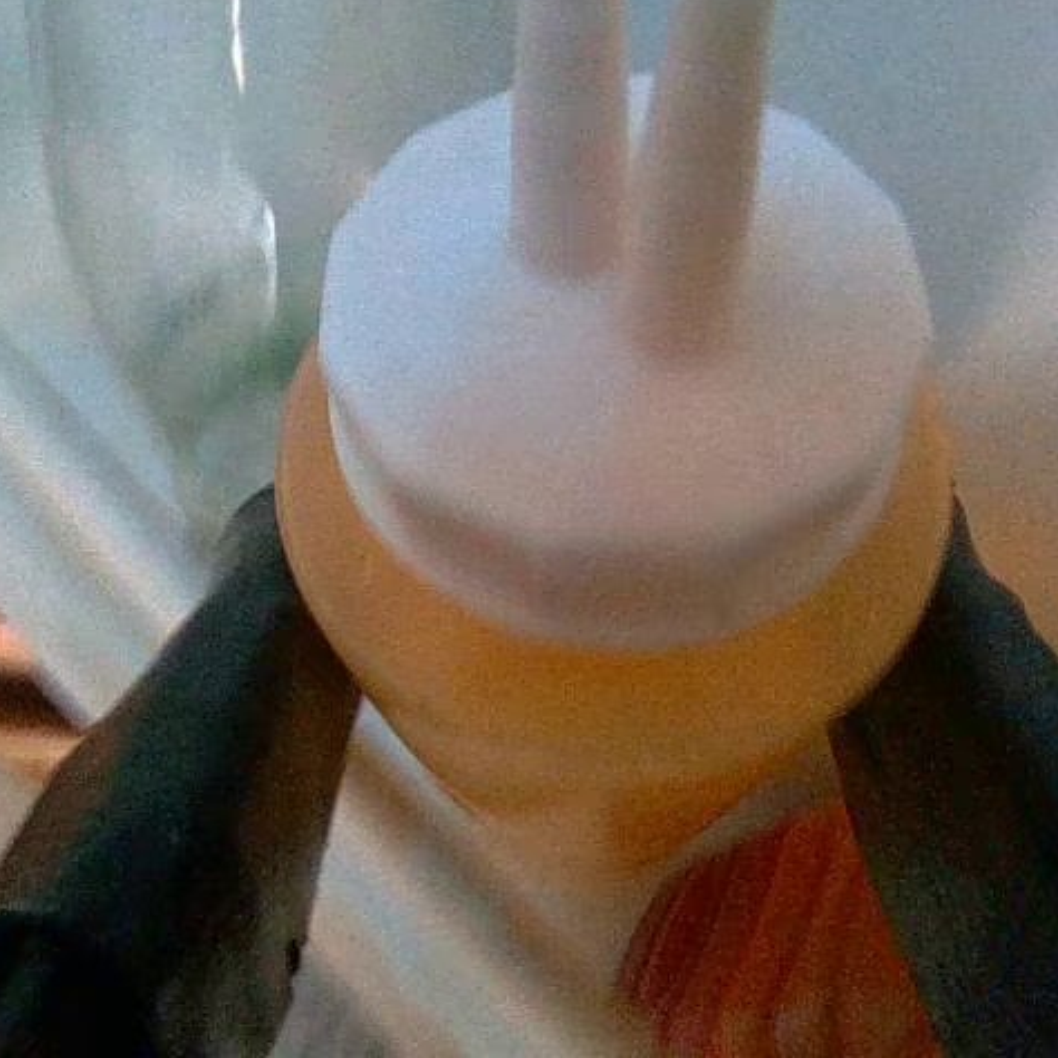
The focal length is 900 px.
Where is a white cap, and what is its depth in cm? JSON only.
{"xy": [621, 411], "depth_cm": 5.4}
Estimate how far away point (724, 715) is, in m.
0.061
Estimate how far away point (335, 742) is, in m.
0.074
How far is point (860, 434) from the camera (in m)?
0.055
